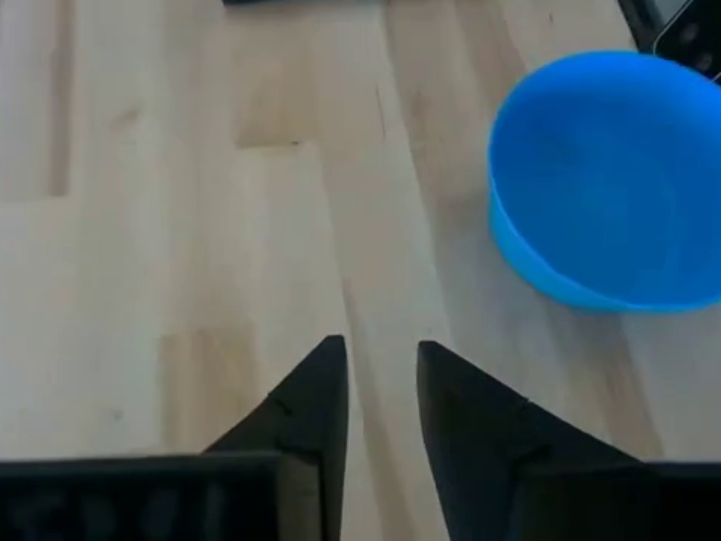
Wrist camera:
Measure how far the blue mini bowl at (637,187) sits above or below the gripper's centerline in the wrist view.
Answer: up by 1.3 centimetres
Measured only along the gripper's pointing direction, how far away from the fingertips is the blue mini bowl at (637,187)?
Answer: 15.1 centimetres
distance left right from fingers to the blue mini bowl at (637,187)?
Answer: right by 13.9 centimetres
